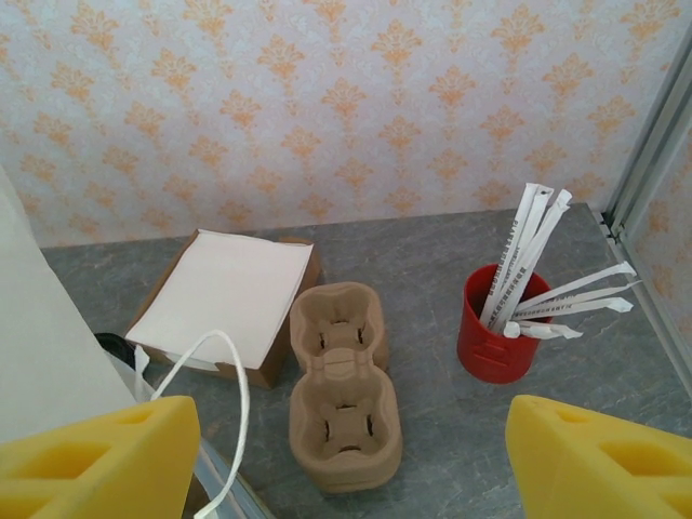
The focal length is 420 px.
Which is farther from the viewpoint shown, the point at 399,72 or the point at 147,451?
the point at 399,72

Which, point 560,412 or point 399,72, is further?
point 399,72

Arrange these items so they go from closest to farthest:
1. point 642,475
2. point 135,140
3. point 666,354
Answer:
point 642,475, point 666,354, point 135,140

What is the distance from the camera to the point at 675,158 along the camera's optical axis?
557mm

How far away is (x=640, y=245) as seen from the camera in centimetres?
64.9

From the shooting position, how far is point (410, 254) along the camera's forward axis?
0.66 metres

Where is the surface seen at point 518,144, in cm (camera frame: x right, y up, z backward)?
(24.3, 16.1, -60.8)

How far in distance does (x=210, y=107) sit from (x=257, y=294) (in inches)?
10.42

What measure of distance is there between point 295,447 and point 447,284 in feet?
1.06

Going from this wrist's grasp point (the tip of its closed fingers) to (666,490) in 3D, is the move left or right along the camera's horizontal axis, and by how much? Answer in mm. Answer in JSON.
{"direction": "right", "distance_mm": 43}

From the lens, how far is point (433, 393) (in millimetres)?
513

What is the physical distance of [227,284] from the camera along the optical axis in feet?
1.93

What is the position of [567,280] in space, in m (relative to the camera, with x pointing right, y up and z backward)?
(0.306, -0.035, -0.593)

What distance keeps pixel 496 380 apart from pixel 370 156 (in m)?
0.35

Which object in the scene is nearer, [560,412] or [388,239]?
[560,412]

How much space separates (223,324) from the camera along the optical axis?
547mm

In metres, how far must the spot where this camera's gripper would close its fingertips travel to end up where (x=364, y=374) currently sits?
0.36

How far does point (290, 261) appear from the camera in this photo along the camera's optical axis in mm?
599

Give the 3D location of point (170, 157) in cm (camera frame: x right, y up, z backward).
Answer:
(-27.5, 15.0, -64.1)

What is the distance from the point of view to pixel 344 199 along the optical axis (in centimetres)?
69.5

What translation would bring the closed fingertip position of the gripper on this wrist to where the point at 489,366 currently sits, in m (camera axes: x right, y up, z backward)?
(0.156, -0.089, -0.382)

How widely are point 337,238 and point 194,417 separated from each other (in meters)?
0.61

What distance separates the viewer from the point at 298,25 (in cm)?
49.6

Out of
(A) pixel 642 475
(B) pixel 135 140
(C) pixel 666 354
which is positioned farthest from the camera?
(B) pixel 135 140

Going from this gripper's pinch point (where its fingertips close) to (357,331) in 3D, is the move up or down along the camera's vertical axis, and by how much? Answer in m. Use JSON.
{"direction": "down", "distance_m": 0.056}

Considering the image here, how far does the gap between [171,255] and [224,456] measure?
0.37 m

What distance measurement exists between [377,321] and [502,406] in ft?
0.59
